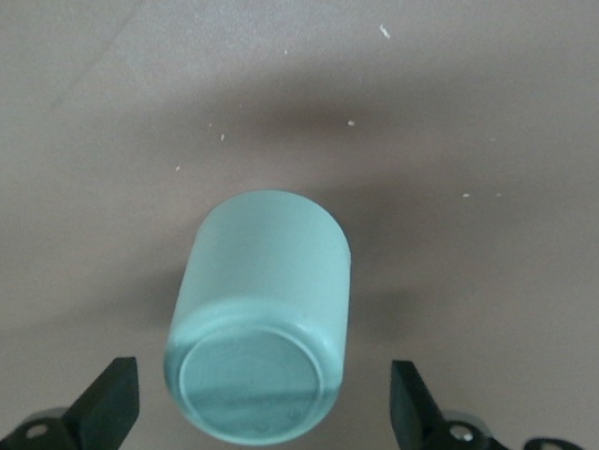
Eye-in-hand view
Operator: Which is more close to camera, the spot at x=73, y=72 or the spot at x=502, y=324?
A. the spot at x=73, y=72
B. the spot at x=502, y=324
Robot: A
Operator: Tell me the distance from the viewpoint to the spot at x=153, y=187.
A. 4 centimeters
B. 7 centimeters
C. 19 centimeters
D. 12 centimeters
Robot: C
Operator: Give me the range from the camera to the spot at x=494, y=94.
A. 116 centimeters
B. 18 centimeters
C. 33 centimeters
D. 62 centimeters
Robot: B
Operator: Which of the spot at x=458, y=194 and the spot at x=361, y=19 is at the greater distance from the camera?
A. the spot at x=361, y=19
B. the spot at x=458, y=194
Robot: B
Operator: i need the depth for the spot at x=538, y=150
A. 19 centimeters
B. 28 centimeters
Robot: A
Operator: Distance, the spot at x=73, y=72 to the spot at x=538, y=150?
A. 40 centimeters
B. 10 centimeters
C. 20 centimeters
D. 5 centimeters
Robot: C
